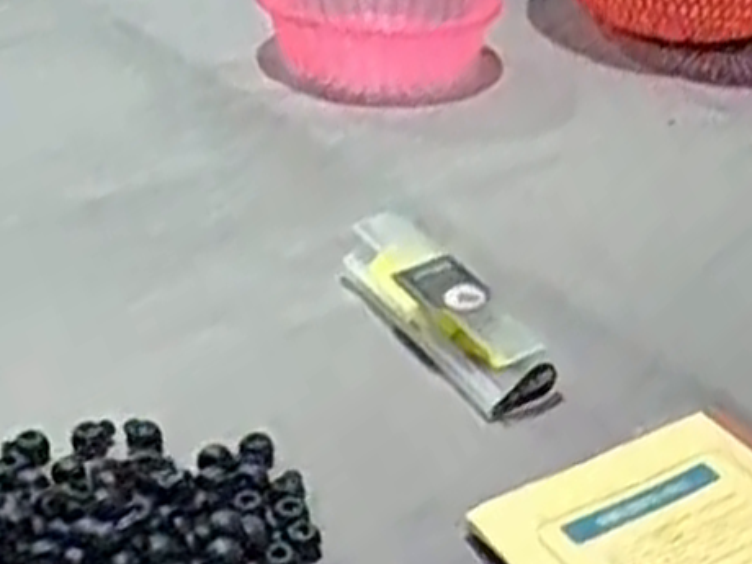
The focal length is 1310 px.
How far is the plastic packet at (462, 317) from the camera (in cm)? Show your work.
Opposite edges: (355, 222), (541, 402)
Real size: about 13.1 cm
Apparent size = sqrt((541 - 355)^2 + (402 - 222)^2) = 259 px
Distance from the camera = focal length * real size / apparent size = 1310 * 13.1 / 259 = 66.3 cm
